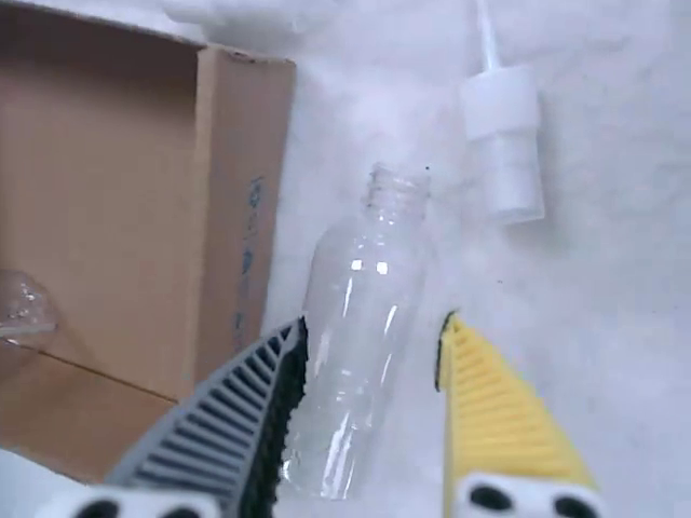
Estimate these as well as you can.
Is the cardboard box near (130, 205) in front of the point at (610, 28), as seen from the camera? No
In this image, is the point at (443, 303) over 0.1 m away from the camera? Yes
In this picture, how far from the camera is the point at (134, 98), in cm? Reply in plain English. The point at (134, 98) is at a depth of 20.9 cm.
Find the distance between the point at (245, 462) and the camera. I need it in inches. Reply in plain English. The camera sees the point at (245, 462) at a depth of 3.3 in.
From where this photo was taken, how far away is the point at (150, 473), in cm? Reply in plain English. Looking through the camera, the point at (150, 473) is about 8.1 cm away.
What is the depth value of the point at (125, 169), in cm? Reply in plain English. Relative to the camera, the point at (125, 169) sits at a depth of 22.0 cm.
